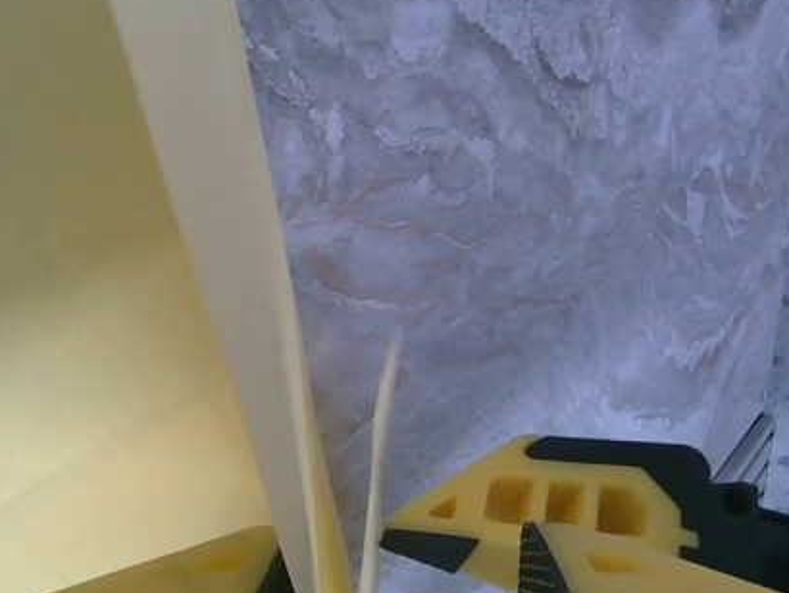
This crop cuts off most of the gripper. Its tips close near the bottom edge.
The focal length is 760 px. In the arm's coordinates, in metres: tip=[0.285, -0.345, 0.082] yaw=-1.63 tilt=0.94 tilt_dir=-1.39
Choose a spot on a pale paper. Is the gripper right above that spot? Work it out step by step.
Pale paper: at (12, 424)
Going straight down, the gripper lands at: (118, 426)
Error right in the image ≈ -0.016 m
Error up in the image ≈ 0.007 m
Image right, in the arm's axes = (cos(yaw), sin(yaw)) = (cos(-1.63), sin(-1.63)) = (-0.059, -0.998)
Image up, in the arm's axes = (-sin(yaw), cos(yaw)) = (0.998, -0.059)
Move = error right × image right + error up × image up = -0.016 × (-0.059, -0.998) + 0.007 × (0.998, -0.059) = (0.008, 0.016) m
Goal = tip + move = (0.285, -0.345) + (0.008, 0.016) = (0.293, -0.329) m
Distance to move = √(0.008² + 0.016²) = 0.018 m
Lined up (within 0.02 m)? 0.018 < 0.02, so yes
